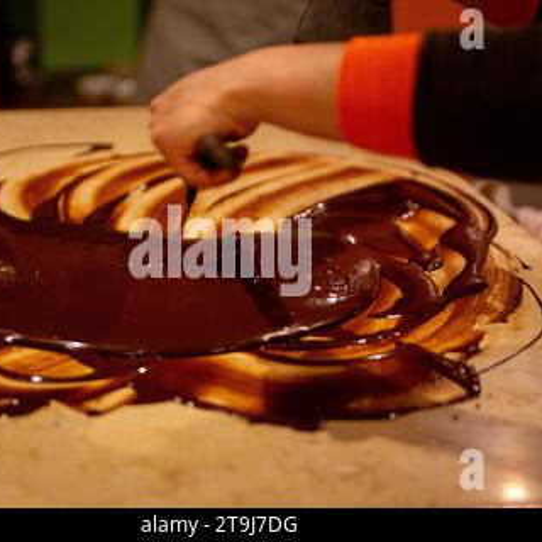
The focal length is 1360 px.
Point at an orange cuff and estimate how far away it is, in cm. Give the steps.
Position in the image: (380, 94)
Endpoints: (378, 151), (380, 38)
Apparent span = sqrt((380 - 378)^2 + (151 - 38)^2) = 113 px
Physical span ≈ 10.0 cm
Depth = focal length * physical span / apparent span = 1360 * 10.0 / 113 = 120.4 cm
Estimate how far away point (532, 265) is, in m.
1.50
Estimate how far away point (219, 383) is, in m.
1.25
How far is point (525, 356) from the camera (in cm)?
130.6
